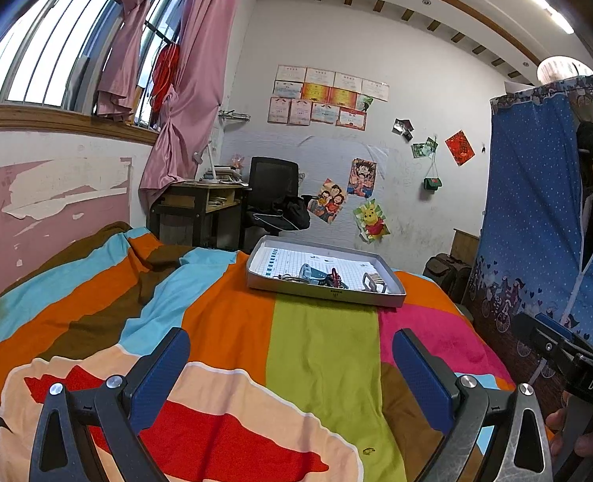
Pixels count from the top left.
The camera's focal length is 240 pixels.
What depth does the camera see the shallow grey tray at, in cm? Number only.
47.1

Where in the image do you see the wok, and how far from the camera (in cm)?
No wok in this image.

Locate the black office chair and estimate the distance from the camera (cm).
(x=274, y=191), 204.1 centimetres

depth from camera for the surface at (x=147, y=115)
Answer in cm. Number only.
105.3

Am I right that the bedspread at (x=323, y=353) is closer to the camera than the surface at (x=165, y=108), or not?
Yes.

